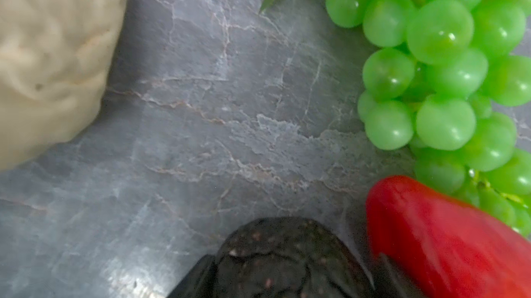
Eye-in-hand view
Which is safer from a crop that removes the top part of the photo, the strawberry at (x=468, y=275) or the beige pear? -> the strawberry
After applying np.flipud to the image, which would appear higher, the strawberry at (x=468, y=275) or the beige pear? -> the strawberry
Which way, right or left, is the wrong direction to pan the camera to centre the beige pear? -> right
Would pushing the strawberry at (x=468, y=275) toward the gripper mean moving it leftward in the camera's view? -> yes
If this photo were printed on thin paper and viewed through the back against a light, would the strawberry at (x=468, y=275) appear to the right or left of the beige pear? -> left
